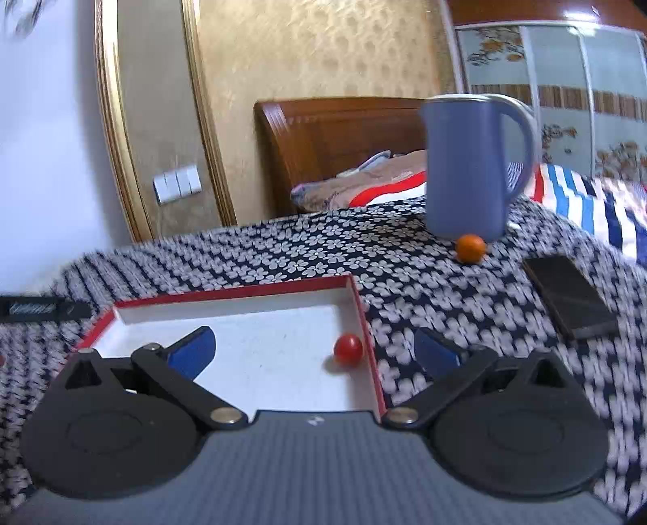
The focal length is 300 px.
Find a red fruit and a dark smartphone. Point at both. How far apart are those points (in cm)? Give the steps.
Red fruit: at (349, 350), depth ≈ 24.5 cm
Dark smartphone: at (569, 307), depth ≈ 23.6 cm
Difference across the image ≈ 24.9 cm
Depth difference = 24.5 − 23.6 = 0.9 cm
Distance = √(difference across the image² + depth difference²) = √(24.9² + 0.9²) = 24.9 cm
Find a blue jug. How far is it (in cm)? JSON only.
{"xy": [470, 196], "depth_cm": 41.7}
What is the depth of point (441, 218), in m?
0.463
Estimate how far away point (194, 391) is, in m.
0.064
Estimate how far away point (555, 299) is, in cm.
25.3
